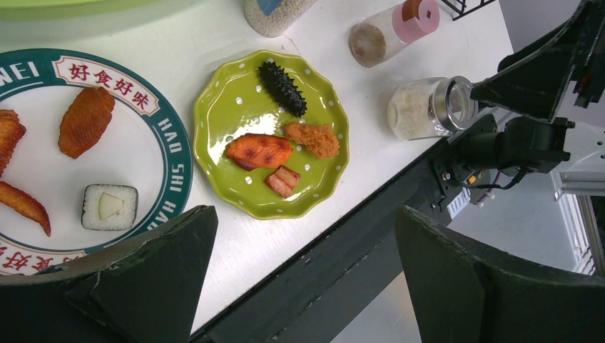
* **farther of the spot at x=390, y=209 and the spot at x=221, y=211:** The spot at x=390, y=209
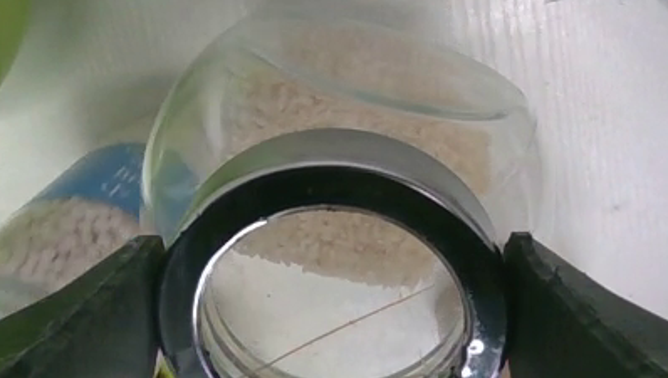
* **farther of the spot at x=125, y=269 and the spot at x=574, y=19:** The spot at x=574, y=19
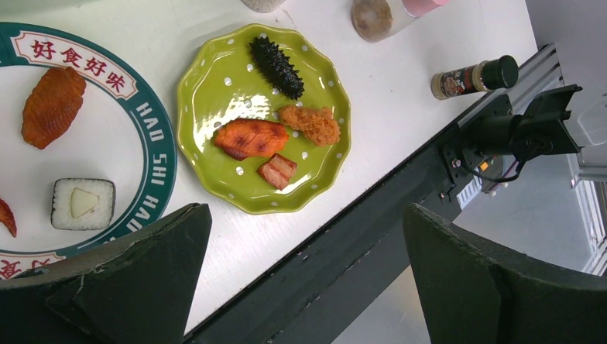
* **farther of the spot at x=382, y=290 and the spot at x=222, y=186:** The spot at x=382, y=290
